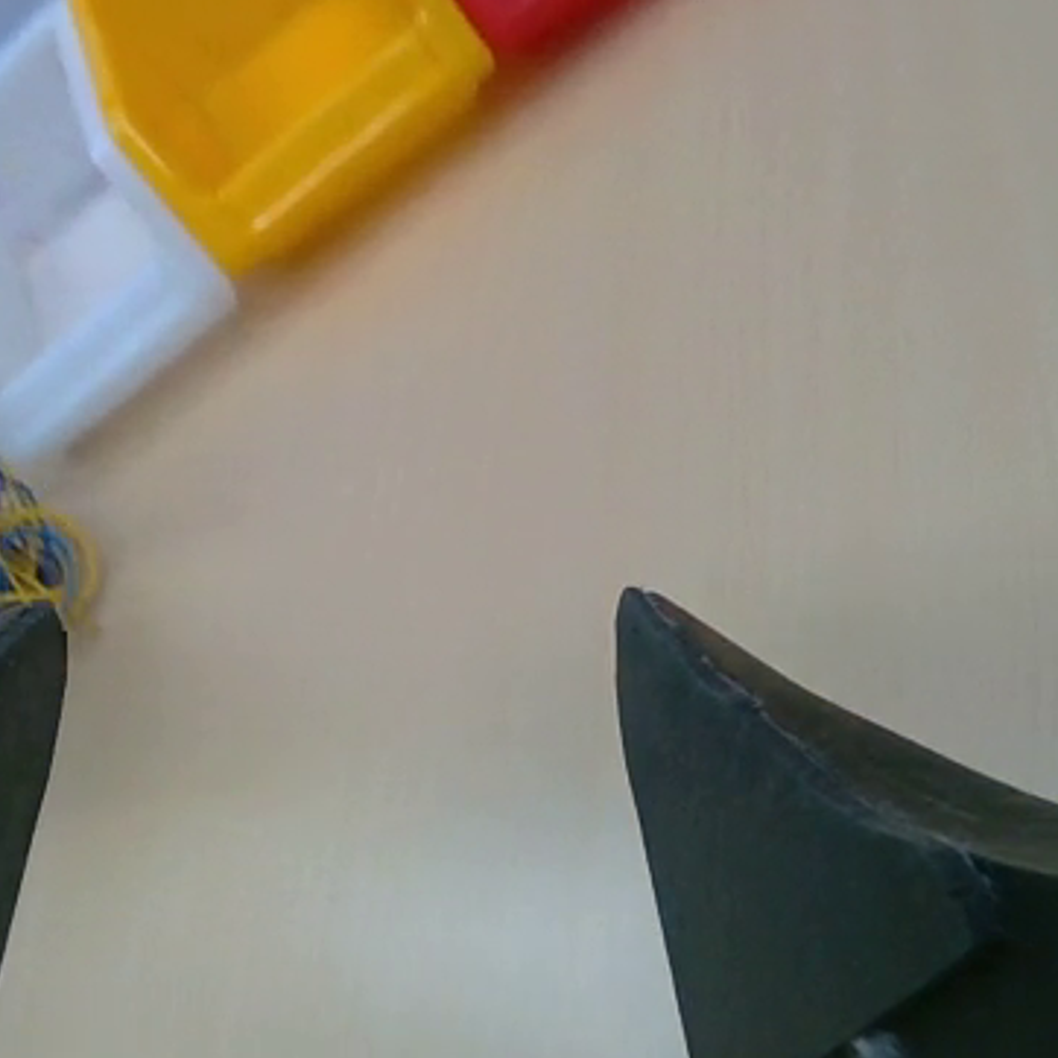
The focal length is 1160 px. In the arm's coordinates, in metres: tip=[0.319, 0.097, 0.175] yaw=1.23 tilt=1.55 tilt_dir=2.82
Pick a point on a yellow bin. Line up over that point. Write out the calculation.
Yellow bin: at (276, 45)
Spot straight below the gripper: (749, 917)
Offset right in the picture: about -0.123 m
Offset up in the picture: about 0.400 m
Picture right, in the arm's axes = (cos(yaw), sin(yaw)) = (cos(1.23), sin(1.23)) = (0.334, 0.942)
Picture up, in the arm's axes = (-sin(yaw), cos(yaw)) = (-0.942, 0.334)
Move = offset right * picture right + offset up * picture up = -0.123 * (0.334, 0.942) + 0.400 * (-0.942, 0.334) = (-0.418, 0.018) m
Goal = tip + move = (0.319, 0.097) + (-0.418, 0.018) = (-0.099, 0.115) m
Distance to move = sqrt((-0.418)^2 + 0.018^2) = 0.418 m
Lined up already (within 0.02 m)? 0.418 >= 0.02, so no
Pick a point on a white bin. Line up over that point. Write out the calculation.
White bin: at (42, 276)
Spot straight below the gripper: (749, 917)
Offset right in the picture: about -0.261 m
Offset up in the picture: about 0.335 m
Picture right, in the arm's axes = (cos(yaw), sin(yaw)) = (cos(1.23), sin(1.23)) = (0.334, 0.942)
Picture up, in the arm's axes = (-sin(yaw), cos(yaw)) = (-0.942, 0.334)
Move = offset right * picture right + offset up * picture up = -0.261 * (0.334, 0.942) + 0.335 * (-0.942, 0.334) = (-0.403, -0.134) m
Goal = tip + move = (0.319, 0.097) + (-0.403, -0.134) = (-0.084, -0.037) m
Distance to move = sqrt((-0.403)^2 + (-0.134)^2) = 0.425 m
Lined up already (within 0.02 m)? 0.425 >= 0.02, so no
